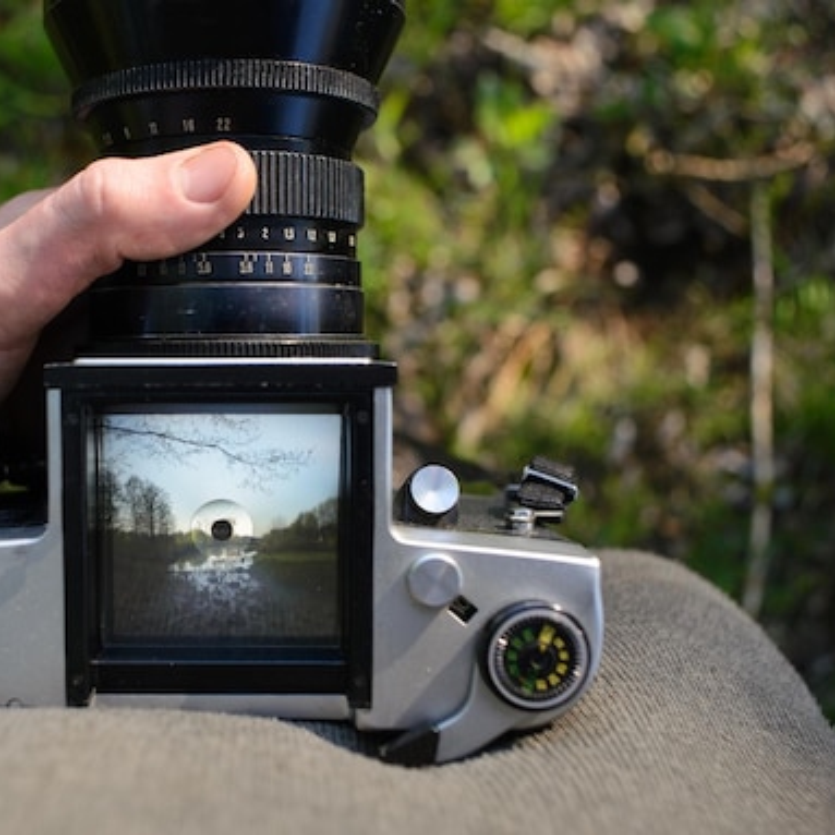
[request] The focus ring located at [227, 81] — how long is it, in centimeters? Number only.
[reply] 6.3
[request] How wide does the hand have to open to take the viewfinder screen, in centimeters? Number only.
[reply] 5.1
[request] How far does the viewfinder screen located at [219, 524] sit from the focus ring located at [227, 81], in centimeters? Number only.
[reply] 9.4
